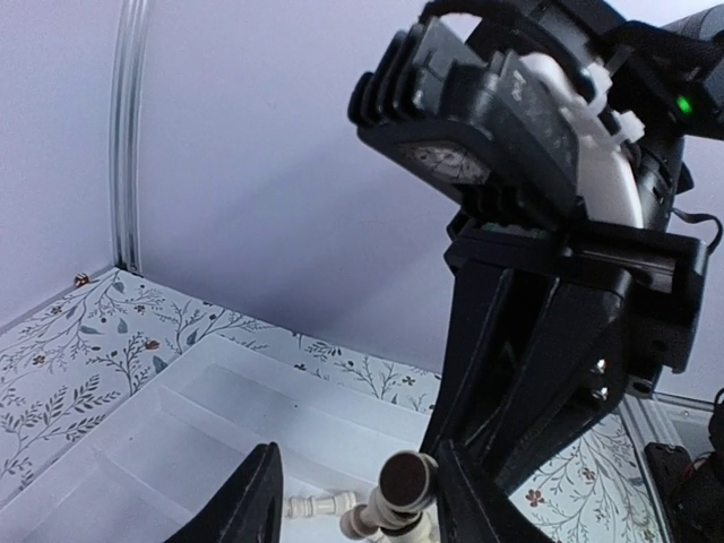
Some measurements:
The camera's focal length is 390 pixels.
Question: How far away from the fingertips is the floral cloth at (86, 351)?
Answer: about 14.3 inches

Question: Should the gripper go up or down in the onboard camera view so it's aimed squarely at the white tray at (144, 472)?
Answer: down

Question: Is the tool tip left of the white tray?
Answer: no

Question: Quick one: depth of the white tray?
Answer: about 9.0 inches

